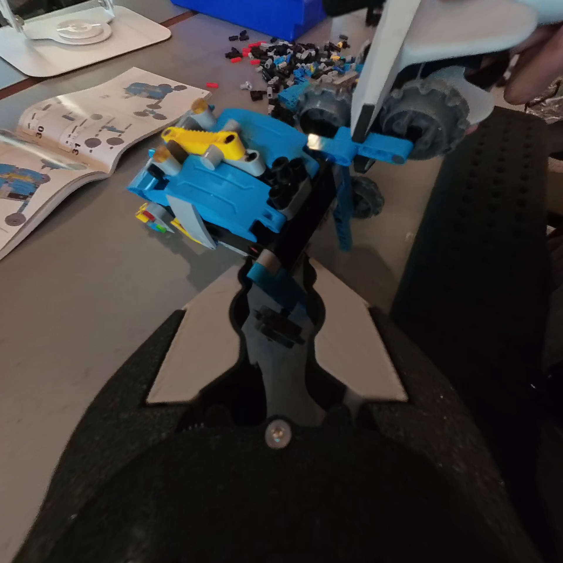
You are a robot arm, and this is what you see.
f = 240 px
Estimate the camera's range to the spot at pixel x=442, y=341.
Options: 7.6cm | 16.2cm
16.2cm
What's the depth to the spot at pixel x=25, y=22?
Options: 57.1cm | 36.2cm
36.2cm
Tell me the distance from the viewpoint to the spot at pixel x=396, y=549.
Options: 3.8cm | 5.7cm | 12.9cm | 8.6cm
3.8cm
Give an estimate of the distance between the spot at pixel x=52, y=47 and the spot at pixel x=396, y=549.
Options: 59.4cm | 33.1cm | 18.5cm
59.4cm
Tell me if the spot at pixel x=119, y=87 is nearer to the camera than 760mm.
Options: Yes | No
Yes
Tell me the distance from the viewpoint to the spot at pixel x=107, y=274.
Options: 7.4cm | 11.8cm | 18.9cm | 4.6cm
18.9cm
